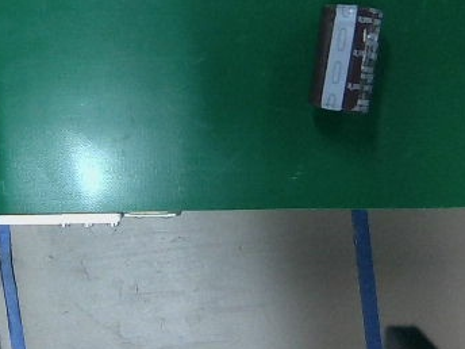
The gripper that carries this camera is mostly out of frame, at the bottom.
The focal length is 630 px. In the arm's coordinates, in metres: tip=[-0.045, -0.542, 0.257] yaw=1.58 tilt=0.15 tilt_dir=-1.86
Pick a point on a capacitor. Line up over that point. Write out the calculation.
Capacitor: at (344, 76)
Spot straight below the gripper: (208, 201)
Offset right in the image: about 0.068 m
Offset up in the image: about 0.068 m
Image right, in the arm's axes = (cos(yaw), sin(yaw)) = (cos(1.58), sin(1.58)) = (-0.009, 1.000)
Image up, in the arm's axes = (-sin(yaw), cos(yaw)) = (-1.000, -0.009)
Move = offset right * image right + offset up * image up = 0.068 * (-0.009, 1.000) + 0.068 * (-1.000, -0.009) = (-0.069, 0.067) m
New position = tip + move = (-0.045, -0.542) + (-0.069, 0.067) = (-0.114, -0.475) m
Distance to move = sqrt((-0.069)^2 + 0.067^2) = 0.096 m
Lined up to begin with (within 0.02 m)? 0.096 >= 0.02, so no
